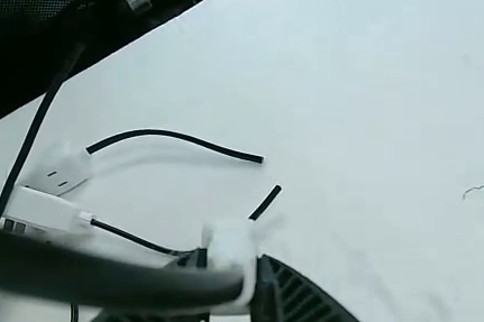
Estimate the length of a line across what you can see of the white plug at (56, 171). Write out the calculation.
Physical size ≈ 3.0 cm
Edges: (44, 151), (68, 190)
Size in pixels = sqrt((68 - 44)^2 + (190 - 151)^2) = 46 px
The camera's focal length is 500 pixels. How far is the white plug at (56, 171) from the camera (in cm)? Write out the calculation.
Depth = focal length * physical size / size in pixels = 500 * 3.0 / 46 = 32.6 cm
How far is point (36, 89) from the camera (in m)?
0.63
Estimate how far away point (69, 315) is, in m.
0.29
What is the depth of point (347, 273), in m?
0.25
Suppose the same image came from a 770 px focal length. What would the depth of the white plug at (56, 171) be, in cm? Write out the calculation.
Depth = focal length * physical size / size in pixels = 770 * 3.0 / 46 = 50.2 cm
